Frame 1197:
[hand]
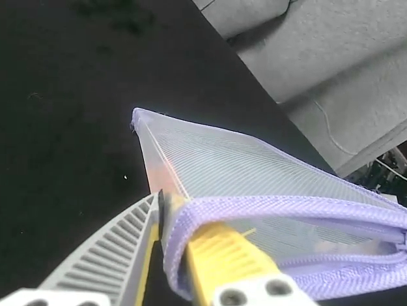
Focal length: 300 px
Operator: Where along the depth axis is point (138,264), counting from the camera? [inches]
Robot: 3.7
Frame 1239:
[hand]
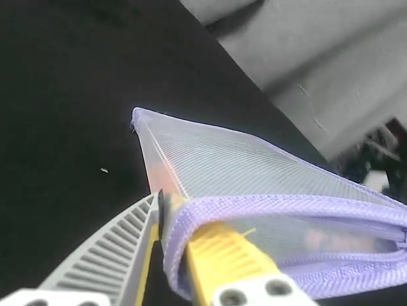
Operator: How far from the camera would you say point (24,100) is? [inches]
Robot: 12.2
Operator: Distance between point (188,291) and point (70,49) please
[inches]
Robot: 13.0
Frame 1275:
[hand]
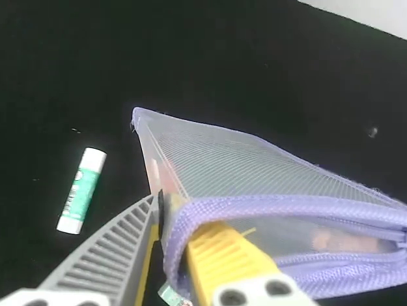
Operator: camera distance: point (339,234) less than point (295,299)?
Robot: no
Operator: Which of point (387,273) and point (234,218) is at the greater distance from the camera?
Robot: point (387,273)
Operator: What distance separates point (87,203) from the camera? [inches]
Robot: 11.4
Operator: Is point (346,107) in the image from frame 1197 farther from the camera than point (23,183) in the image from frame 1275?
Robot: yes
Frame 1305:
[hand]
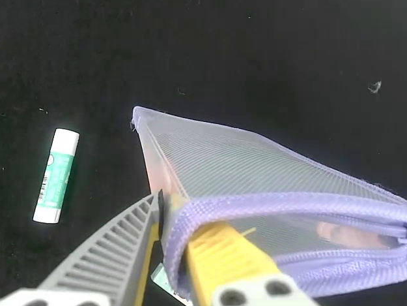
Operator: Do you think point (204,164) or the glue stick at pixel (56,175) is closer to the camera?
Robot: point (204,164)
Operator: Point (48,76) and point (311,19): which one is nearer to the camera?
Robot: point (48,76)
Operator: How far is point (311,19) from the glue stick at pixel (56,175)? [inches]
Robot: 13.2
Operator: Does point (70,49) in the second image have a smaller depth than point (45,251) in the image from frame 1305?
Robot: no
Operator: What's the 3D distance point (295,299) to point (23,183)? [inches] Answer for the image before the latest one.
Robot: 11.3
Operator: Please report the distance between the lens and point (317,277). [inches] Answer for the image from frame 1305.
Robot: 5.2
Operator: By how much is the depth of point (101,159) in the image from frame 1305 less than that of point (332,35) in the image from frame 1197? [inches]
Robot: 8.6
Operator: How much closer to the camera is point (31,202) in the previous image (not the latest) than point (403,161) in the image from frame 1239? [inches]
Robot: 43.6
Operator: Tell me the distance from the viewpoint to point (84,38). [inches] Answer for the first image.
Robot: 14.0
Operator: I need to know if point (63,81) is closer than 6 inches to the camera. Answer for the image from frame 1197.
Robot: no
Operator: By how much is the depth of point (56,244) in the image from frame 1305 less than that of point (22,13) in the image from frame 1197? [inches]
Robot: 2.6
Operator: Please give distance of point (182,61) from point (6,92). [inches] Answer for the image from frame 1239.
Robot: 8.2
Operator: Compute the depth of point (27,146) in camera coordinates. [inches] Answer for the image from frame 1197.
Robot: 11.7
